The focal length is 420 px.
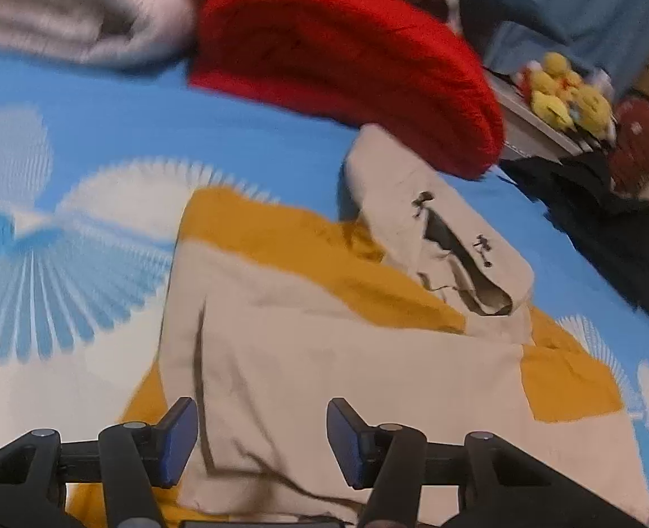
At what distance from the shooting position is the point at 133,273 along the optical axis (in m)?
0.32

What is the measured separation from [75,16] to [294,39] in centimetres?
35.9

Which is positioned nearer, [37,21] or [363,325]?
[363,325]

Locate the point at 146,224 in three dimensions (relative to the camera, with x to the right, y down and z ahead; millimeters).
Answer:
(-165, -40, 364)

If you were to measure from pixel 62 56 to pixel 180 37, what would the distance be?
20.1 cm

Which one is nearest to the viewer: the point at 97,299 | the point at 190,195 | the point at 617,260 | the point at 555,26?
the point at 97,299

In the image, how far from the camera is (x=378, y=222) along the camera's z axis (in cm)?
42.3

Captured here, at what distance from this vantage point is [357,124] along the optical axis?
0.70m

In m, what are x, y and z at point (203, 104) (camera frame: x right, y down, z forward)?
(-0.175, -0.245, 0.585)

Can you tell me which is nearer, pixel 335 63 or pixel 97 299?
pixel 97 299

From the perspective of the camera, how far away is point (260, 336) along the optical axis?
0.28 metres

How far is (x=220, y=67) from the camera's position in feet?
2.04

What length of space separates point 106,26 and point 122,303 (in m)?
0.50

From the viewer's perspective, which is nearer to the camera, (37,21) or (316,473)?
(316,473)

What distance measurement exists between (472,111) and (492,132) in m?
0.07

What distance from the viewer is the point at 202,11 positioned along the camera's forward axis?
55.9cm

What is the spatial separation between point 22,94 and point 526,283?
72.0cm

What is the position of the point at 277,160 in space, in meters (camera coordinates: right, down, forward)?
(-0.060, -0.138, 0.541)

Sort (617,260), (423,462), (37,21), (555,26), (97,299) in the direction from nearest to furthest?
(423,462)
(97,299)
(37,21)
(555,26)
(617,260)

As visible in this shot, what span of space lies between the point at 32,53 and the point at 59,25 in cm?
7.4

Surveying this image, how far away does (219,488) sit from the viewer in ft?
0.69

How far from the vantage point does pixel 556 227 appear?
2.915 ft

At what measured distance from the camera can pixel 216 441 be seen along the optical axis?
0.705 ft
